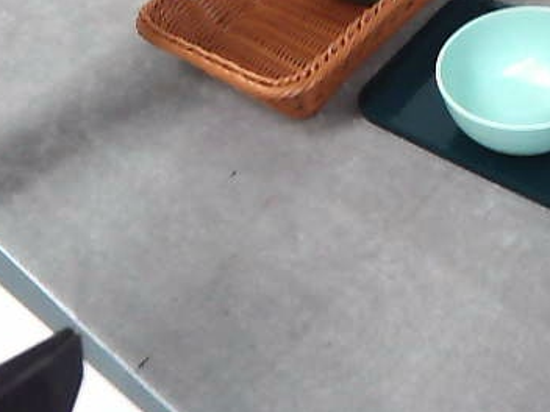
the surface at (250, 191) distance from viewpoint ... 53.4 cm
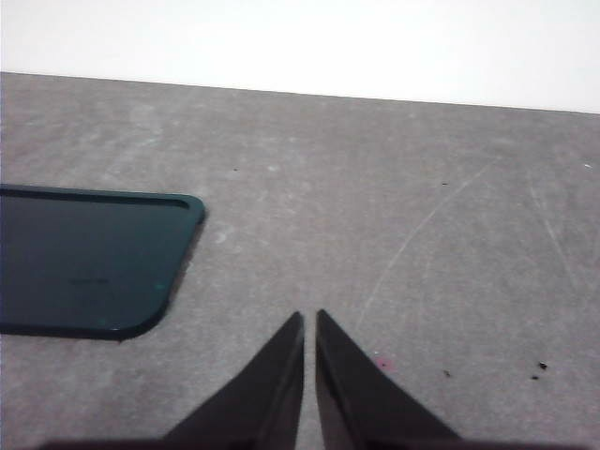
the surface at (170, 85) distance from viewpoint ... 67.2 cm
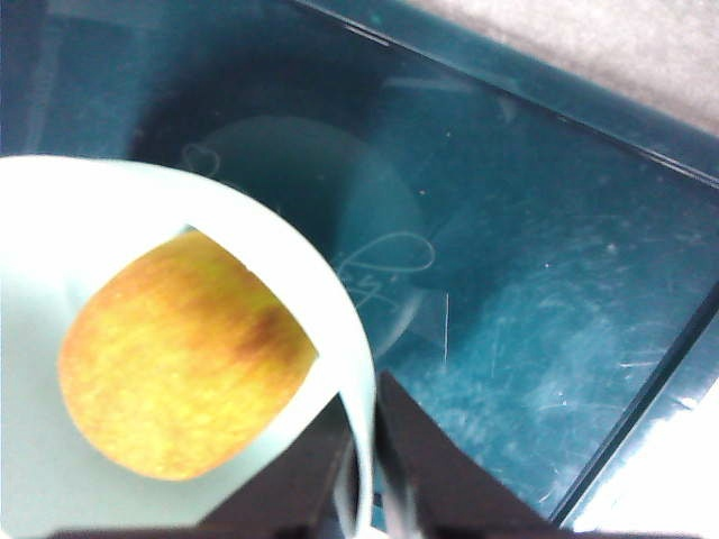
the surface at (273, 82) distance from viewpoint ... 14.4 cm
